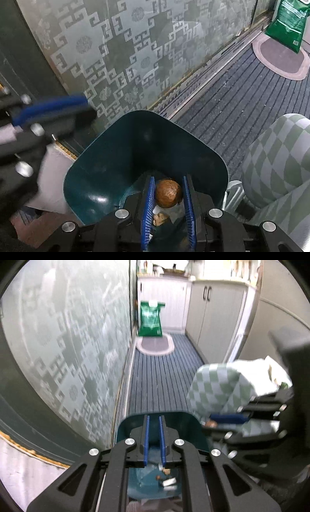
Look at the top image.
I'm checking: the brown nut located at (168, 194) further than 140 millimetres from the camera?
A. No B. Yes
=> A.
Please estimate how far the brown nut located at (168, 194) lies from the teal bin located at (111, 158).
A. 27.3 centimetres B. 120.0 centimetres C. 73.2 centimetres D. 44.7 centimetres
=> A.
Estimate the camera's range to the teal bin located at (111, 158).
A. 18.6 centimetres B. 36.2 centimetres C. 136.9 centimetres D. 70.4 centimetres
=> B.
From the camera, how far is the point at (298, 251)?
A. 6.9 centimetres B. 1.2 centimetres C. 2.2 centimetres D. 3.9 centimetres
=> D.
